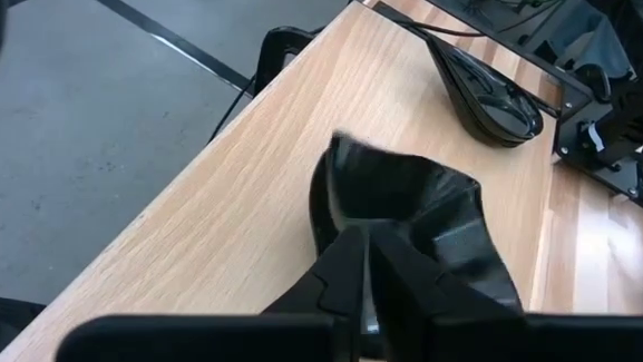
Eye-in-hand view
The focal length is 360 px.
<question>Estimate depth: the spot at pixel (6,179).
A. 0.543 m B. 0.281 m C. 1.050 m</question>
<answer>C</answer>
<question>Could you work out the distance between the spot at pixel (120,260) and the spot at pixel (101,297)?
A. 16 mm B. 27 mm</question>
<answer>A</answer>
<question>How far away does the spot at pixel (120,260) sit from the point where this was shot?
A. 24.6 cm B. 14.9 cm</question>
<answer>B</answer>
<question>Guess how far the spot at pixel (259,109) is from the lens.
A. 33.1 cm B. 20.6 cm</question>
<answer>B</answer>
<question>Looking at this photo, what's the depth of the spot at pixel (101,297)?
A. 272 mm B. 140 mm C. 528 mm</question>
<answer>B</answer>
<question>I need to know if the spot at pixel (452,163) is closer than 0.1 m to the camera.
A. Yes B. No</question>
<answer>B</answer>
